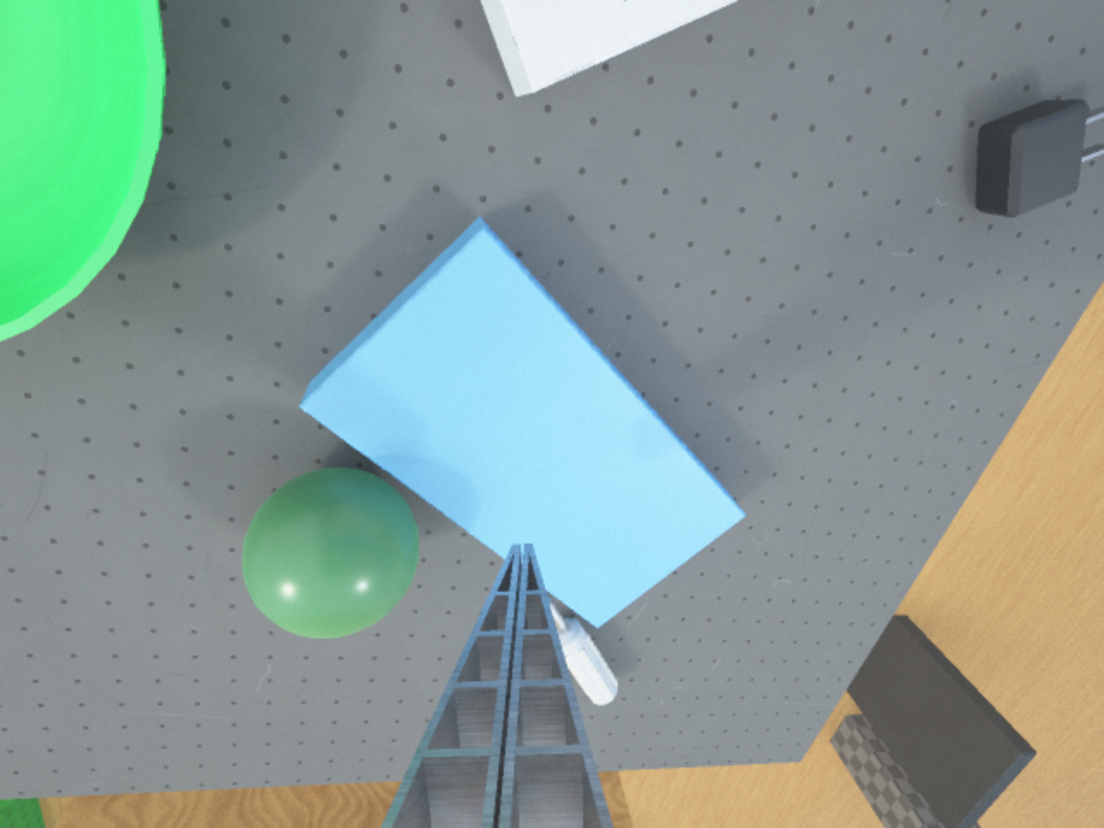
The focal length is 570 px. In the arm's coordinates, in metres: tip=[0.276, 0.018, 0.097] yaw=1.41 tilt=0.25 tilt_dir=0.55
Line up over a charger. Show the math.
Charger: at (1032, 156)
Going straight down, the gripper lands at: (507, 486)
Offset right in the image ≈ 0.182 m
Offset up in the image ≈ 0.101 m
Image right, in the arm's axes = (cos(yaw), sin(yaw)) = (cos(1.41), sin(1.41)) = (0.160, 0.987)
Image up, in the arm's axes = (-sin(yaw), cos(yaw)) = (-0.987, 0.160)
Move = offset right × image right + offset up × image up = 0.182 × (0.160, 0.987) + 0.101 × (-0.987, 0.160) = (-0.071, 0.196) m
Target = tip + move = (0.276, 0.018) + (-0.071, 0.196) = (0.205, 0.214) m
Length of the move = √((-0.071)² + 0.196²) = 0.208 m
Lined up already (within 0.02 m)? 0.208 ≥ 0.02, so no
